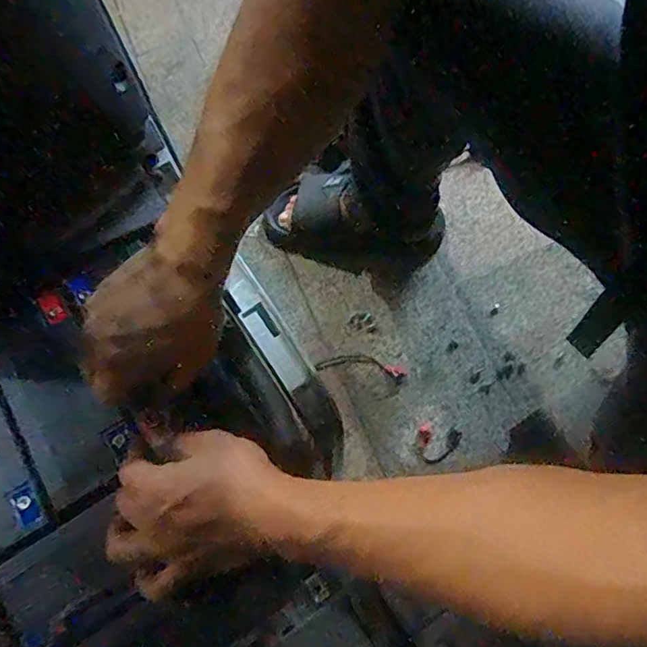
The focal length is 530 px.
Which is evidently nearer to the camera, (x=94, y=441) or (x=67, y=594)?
(x=67, y=594)

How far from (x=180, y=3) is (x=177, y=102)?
21.4 cm

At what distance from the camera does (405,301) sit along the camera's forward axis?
76.8cm

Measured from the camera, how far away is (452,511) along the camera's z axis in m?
0.26

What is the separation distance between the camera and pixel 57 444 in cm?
41.3

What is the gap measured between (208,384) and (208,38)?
75.0 cm

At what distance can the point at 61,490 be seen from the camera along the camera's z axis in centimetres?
39.9

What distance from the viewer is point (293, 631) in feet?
1.09

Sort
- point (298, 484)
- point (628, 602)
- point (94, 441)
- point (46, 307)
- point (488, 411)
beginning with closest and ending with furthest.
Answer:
point (628, 602)
point (298, 484)
point (94, 441)
point (46, 307)
point (488, 411)

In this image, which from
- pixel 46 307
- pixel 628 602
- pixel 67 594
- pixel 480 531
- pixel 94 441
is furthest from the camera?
pixel 46 307

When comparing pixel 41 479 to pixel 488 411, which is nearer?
pixel 41 479

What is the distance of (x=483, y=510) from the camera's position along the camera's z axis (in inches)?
10.01

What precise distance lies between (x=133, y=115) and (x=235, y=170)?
0.701 feet

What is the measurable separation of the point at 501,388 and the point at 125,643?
20.95 inches

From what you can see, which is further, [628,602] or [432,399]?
[432,399]

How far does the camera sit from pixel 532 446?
2.190 feet

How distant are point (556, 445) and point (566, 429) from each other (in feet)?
0.09

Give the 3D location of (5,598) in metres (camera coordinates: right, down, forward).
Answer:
(-0.224, 0.194, 0.380)

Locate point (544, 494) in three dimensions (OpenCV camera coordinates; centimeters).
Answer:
(10.7, 8.3, 24.6)

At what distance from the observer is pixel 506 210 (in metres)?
0.80

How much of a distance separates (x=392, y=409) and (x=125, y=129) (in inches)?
17.78

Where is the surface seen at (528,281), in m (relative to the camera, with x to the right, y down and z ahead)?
(0.297, -0.060, 0.759)

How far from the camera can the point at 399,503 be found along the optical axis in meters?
0.28
